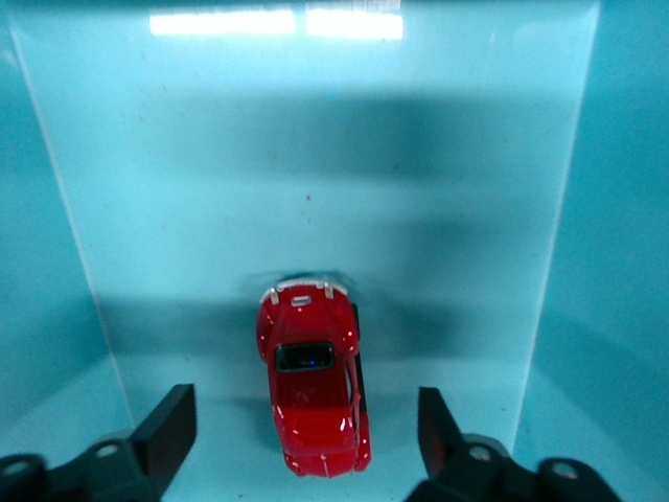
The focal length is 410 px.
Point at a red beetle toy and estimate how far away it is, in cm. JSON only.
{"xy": [310, 386], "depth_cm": 16.5}
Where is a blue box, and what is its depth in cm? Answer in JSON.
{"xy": [314, 157], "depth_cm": 17.0}
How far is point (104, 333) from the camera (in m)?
0.204
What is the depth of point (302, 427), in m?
0.168
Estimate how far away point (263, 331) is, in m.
0.177
